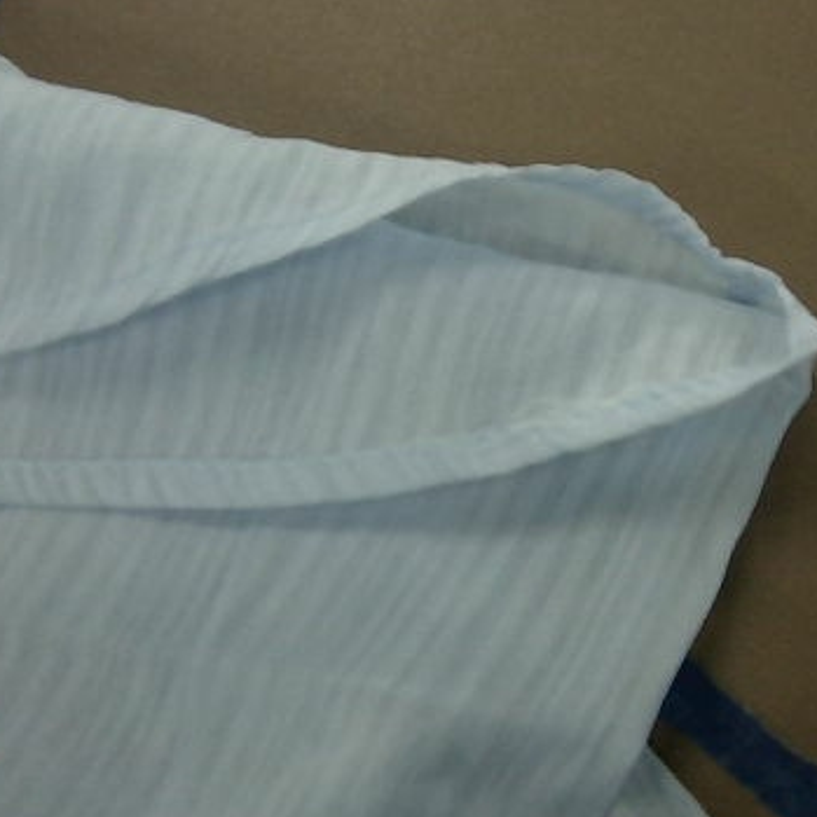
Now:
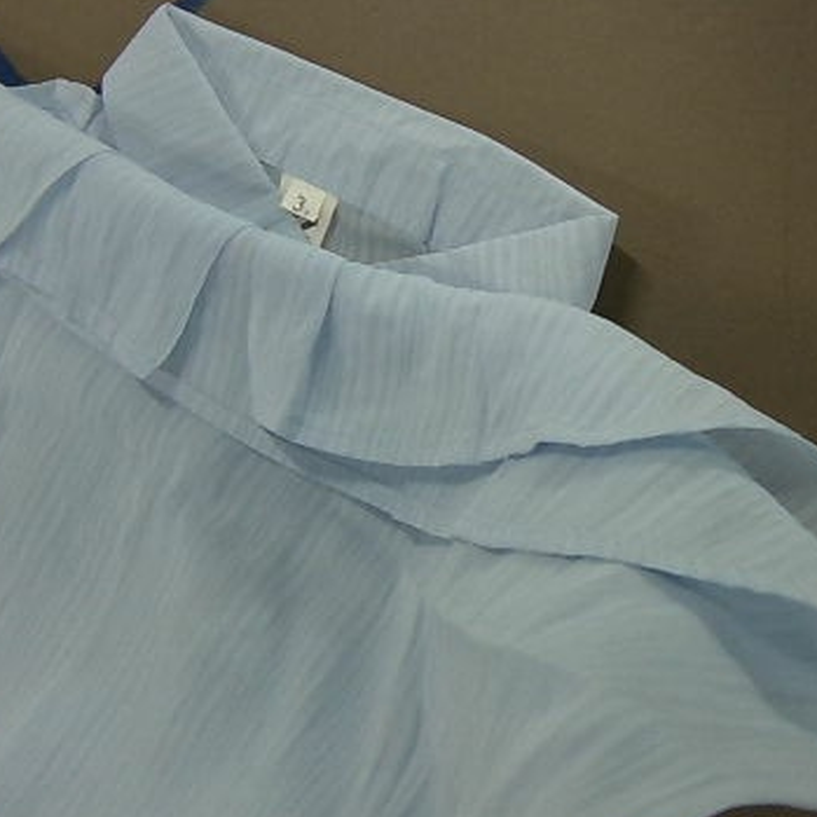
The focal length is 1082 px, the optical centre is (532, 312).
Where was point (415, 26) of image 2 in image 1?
out of view
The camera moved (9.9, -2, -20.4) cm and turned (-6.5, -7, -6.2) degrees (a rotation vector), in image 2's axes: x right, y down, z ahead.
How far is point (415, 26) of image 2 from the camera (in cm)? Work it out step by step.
Same point in image 1: out of view, so can't triangulate
Depth by eye: about 38.7 cm
